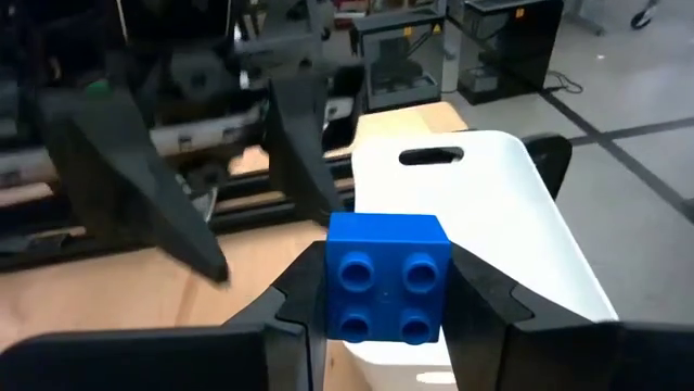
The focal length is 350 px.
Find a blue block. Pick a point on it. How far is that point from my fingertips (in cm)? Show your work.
Where the fingertips would meet: pixel (381, 256), depth: about 10.9 cm
Blue block: pixel (386, 249), depth: about 9.5 cm
Forward = object depth - fingertip depth = 9.5 - 10.9 = -1.4 cm
Right of the fingertips: about 0.0 cm
Down from the fingertips: about -0.4 cm
Straight-line distance = sqrt(forward^2 + right^2 + down^2) = sqrt((-1.4)^2 + 0.0^2 + (-0.4)^2) = 1.5 cm
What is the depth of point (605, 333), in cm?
4.2
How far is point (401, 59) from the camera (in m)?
1.920
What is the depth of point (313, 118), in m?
0.163
